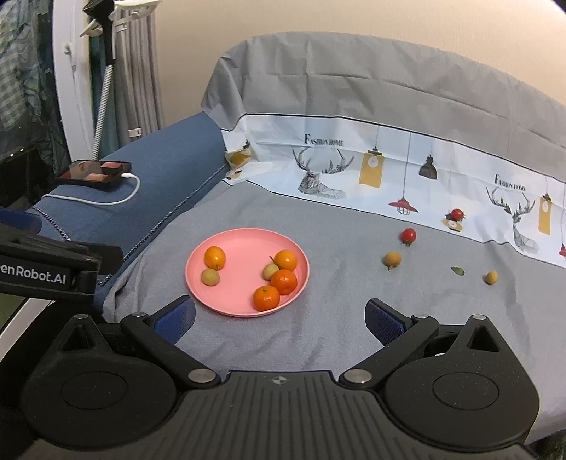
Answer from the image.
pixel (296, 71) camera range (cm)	65.3
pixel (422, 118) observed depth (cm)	61.2
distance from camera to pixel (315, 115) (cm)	69.5
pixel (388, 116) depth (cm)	63.5
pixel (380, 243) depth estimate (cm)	51.1
